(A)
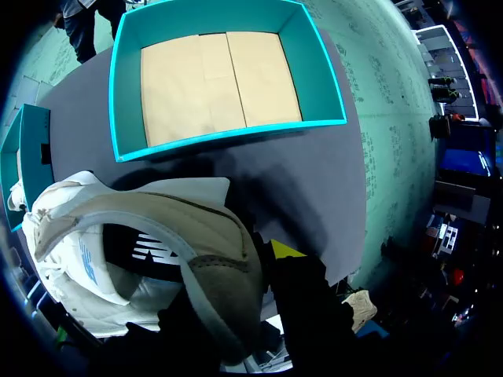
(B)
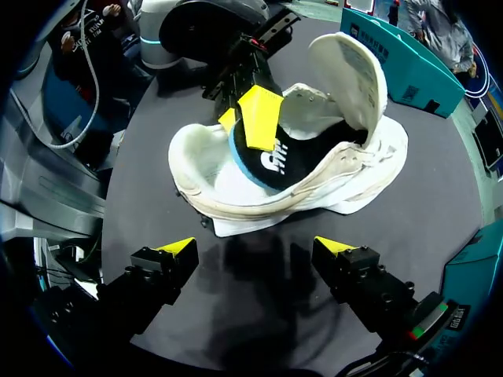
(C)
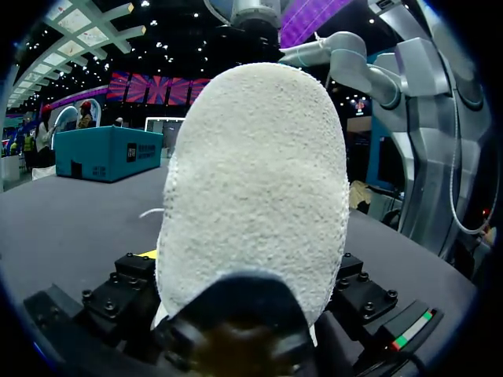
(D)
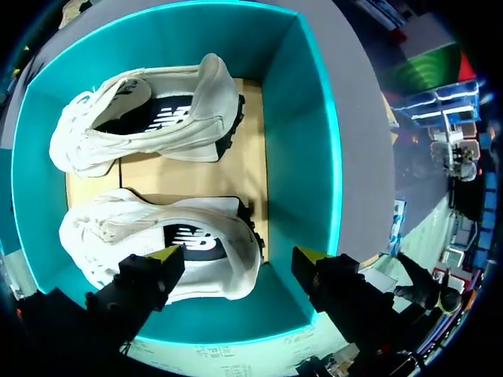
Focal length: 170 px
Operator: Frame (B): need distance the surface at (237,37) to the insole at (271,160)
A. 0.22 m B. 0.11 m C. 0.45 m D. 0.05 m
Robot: B. 0.11 m
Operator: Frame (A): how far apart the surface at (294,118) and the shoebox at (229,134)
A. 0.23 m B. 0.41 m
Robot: A. 0.23 m
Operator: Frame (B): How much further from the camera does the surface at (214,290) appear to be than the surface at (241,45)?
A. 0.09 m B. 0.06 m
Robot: B. 0.06 m
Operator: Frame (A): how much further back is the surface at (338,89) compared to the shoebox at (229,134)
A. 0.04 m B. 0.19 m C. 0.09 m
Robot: A. 0.04 m
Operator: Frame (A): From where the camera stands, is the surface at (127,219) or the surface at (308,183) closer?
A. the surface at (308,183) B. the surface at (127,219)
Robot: B. the surface at (127,219)
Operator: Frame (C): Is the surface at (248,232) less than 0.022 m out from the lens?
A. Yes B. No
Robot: B. No
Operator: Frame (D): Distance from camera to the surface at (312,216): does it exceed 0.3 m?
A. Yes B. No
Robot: B. No
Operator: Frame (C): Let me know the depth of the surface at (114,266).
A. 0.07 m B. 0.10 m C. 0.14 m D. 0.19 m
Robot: B. 0.10 m
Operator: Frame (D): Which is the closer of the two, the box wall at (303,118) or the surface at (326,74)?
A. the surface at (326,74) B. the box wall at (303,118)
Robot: A. the surface at (326,74)
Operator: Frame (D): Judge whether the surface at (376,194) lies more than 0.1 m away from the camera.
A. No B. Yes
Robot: B. Yes
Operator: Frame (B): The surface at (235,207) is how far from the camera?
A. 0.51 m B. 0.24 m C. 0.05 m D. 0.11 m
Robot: D. 0.11 m
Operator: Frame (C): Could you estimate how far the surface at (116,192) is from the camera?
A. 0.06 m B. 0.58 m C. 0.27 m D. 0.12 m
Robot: C. 0.27 m
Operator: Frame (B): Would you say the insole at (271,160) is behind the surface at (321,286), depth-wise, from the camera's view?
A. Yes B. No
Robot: B. No
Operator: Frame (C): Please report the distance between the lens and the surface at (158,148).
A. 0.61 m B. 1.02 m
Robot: A. 0.61 m
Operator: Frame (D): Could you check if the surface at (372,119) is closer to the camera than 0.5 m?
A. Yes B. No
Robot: A. Yes
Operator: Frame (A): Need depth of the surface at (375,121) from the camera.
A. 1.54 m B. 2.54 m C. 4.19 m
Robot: A. 1.54 m
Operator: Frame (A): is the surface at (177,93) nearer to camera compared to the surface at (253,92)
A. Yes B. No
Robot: A. Yes
